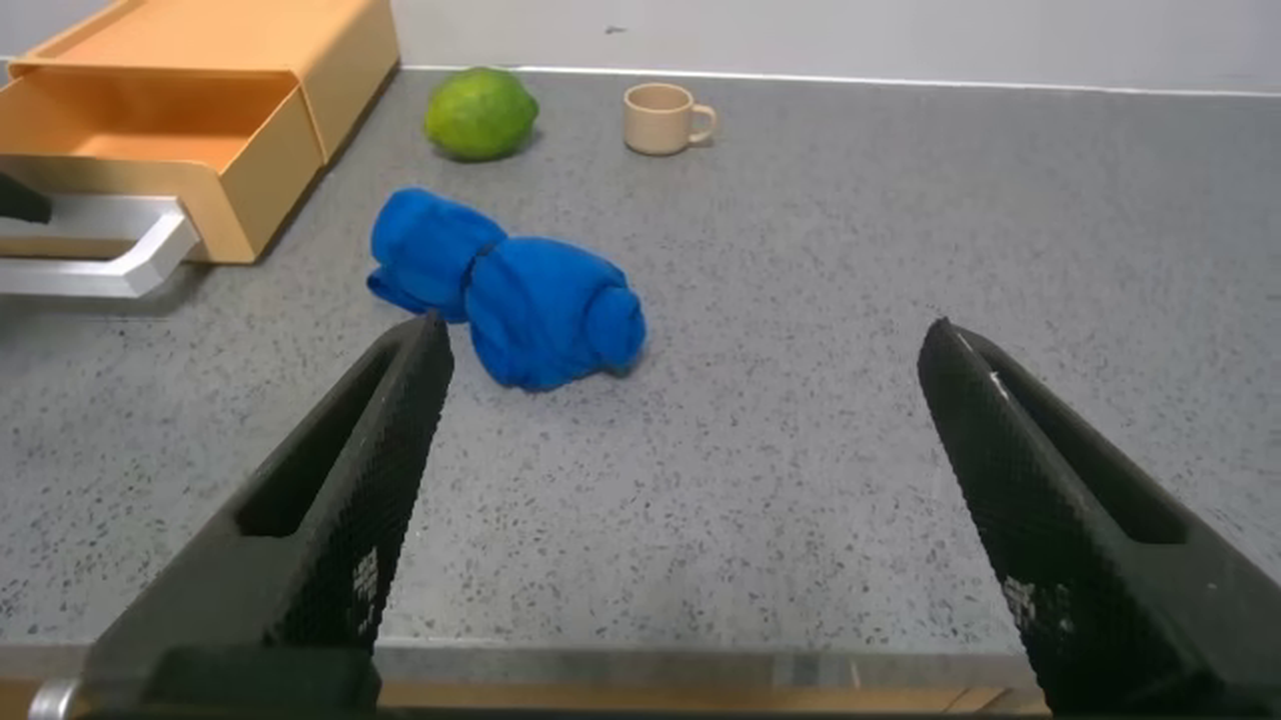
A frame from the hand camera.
### Measure the straight-line distance from the white handle at (91, 217) to the blue cloth at (545, 299).
1) 284 mm 2) 503 mm
1)

### How far does the blue cloth lie from the point of view of this shot?
1) 321 mm 2) 646 mm
1)

### Check whether the blue cloth measures more than 30 mm from side to side.
1) No 2) Yes
2)

### How far does the white handle lie from the point of view of this shot?
1) 884 mm 2) 576 mm 3) 376 mm
3)

### What's the camera depth reading for the box at (193, 99)?
1) 977 mm 2) 467 mm
2)

